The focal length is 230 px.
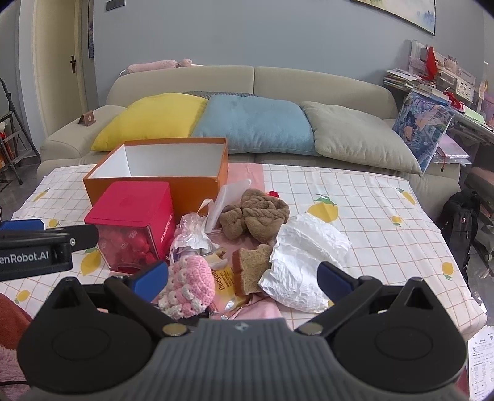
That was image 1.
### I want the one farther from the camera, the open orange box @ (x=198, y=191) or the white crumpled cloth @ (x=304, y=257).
The open orange box.

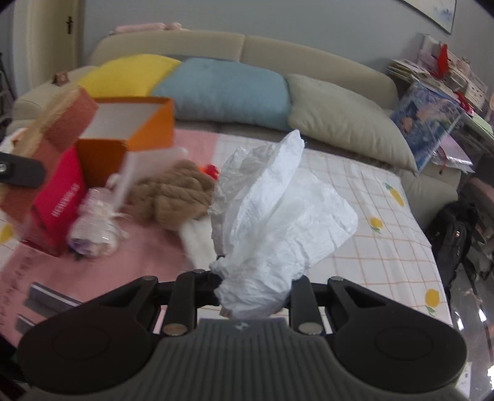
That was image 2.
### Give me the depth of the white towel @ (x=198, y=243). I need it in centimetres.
About 28.2 centimeters.

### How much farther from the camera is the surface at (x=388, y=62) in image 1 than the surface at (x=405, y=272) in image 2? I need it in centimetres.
85.3 centimeters.

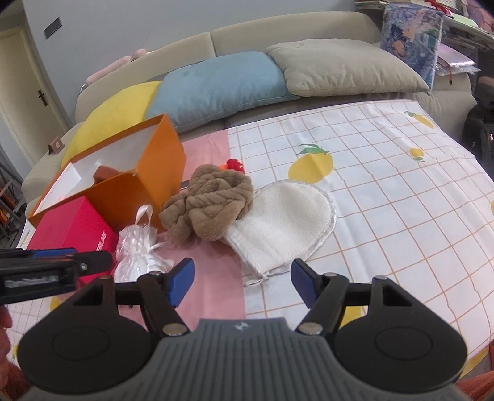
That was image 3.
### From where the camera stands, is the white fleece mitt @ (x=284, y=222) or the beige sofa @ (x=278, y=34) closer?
The white fleece mitt.

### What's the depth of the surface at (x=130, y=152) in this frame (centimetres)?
About 46.1 centimeters.

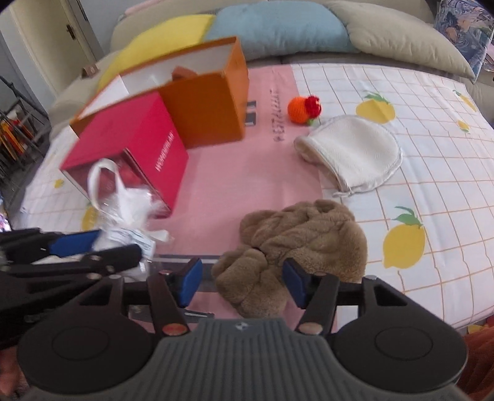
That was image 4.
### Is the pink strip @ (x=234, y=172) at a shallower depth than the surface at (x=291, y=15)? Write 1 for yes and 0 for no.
1

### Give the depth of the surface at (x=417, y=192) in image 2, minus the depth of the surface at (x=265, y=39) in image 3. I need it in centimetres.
-29.5 centimeters.

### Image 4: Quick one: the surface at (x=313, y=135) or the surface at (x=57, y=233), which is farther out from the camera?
The surface at (x=313, y=135).

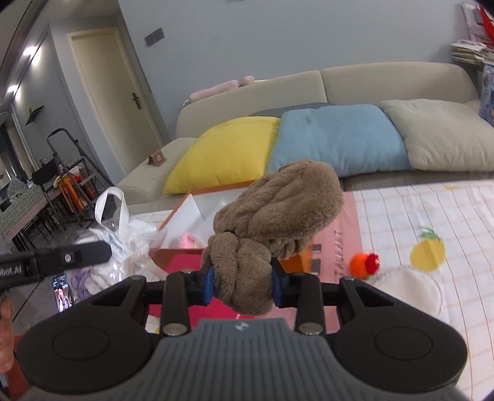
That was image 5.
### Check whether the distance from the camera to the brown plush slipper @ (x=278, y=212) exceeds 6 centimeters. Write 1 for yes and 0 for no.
1

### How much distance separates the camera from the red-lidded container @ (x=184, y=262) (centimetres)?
About 34.4 centimeters.

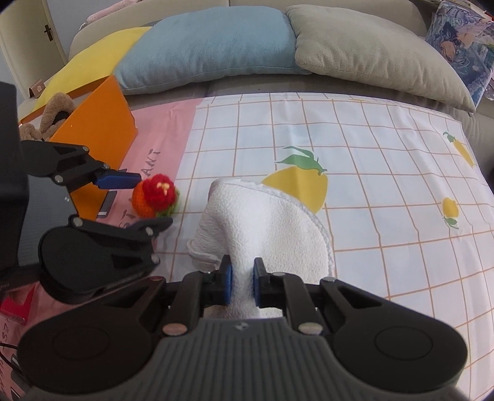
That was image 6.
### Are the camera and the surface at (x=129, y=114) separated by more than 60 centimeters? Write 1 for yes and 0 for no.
0

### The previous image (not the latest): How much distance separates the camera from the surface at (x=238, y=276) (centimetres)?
About 11.4 centimeters.

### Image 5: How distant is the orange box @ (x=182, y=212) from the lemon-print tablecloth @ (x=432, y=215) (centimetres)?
About 57.4 centimeters.

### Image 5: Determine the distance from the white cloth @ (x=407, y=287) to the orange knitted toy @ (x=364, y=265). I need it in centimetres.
About 8.7 centimeters.

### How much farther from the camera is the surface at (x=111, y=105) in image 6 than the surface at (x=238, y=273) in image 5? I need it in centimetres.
14.6 centimeters.

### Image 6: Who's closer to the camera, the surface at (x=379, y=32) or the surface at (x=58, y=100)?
The surface at (x=58, y=100).

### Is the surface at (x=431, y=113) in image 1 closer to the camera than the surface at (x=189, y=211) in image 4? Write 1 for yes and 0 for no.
0

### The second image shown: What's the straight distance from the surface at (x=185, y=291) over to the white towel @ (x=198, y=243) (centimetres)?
About 20.7 centimeters.

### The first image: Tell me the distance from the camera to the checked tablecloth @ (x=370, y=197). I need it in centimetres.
About 57.8 centimeters.

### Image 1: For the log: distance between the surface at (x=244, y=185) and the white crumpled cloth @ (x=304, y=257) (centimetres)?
About 20.3 centimeters.

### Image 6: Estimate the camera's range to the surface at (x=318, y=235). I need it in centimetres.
About 15.2 centimeters.

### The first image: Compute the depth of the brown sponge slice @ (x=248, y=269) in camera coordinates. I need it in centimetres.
About 30.6 centimeters.

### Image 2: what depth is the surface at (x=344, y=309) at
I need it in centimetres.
About 6.5 centimeters.

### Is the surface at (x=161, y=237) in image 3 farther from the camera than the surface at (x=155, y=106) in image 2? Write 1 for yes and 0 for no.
0

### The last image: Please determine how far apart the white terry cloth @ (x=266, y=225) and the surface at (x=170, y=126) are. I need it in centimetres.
About 26.2 centimeters.

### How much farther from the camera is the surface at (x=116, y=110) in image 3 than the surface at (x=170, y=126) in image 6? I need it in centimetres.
30.0 centimeters.

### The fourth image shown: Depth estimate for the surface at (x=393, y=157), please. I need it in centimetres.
About 25.8 centimeters.

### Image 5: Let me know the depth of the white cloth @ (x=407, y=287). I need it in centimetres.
About 28.6 centimeters.

